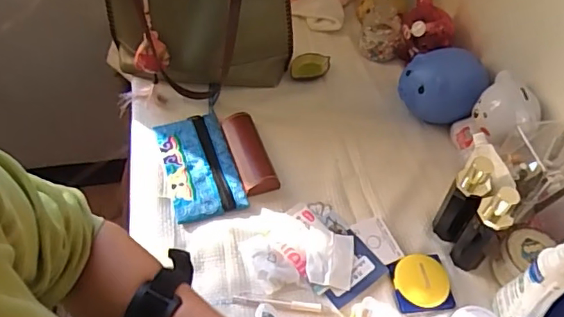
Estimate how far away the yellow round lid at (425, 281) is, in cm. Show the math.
Opposite edges: (392, 281), (450, 281)
Real span ≈ 8.4 cm
Span in the image = 450 - 392 = 58 px
Focal length ≈ 520 px
Depth = focal length · real span / span in the image = 520 · 8.4 / 58 = 75.3 cm
